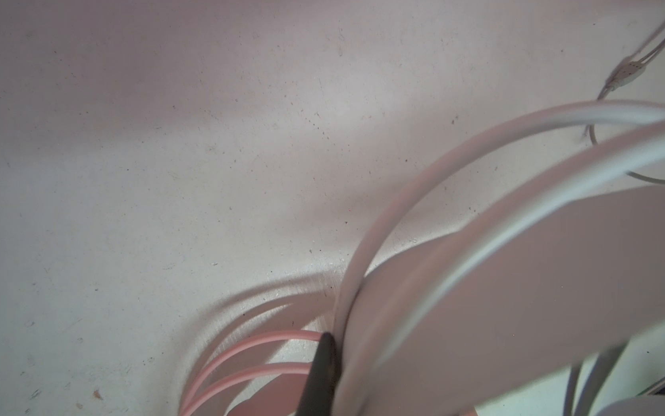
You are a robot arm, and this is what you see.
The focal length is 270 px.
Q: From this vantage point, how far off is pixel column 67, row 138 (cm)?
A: The camera is 16.7 centimetres from pixel column 67, row 138.
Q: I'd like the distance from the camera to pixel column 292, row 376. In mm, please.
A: 204 millimetres or so.
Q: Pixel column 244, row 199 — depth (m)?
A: The camera is 0.198 metres from pixel column 244, row 199.
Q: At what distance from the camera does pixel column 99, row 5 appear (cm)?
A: Estimated at 16.0 centimetres.
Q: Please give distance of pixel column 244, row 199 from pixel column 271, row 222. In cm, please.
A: Around 2.5 centimetres, point to point.
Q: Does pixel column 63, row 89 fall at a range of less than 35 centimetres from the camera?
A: yes
